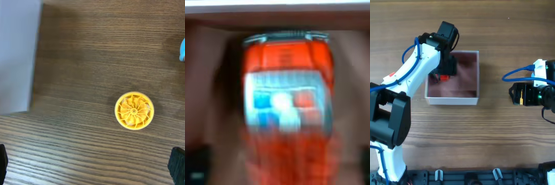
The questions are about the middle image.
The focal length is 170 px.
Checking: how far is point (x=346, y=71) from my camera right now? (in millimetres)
141 millimetres
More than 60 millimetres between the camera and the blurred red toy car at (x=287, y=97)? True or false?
true
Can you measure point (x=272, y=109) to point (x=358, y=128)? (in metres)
0.102 metres
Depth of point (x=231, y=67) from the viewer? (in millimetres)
149 millimetres
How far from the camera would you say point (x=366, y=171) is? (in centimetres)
8.5 centimetres
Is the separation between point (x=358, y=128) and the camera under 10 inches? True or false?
true
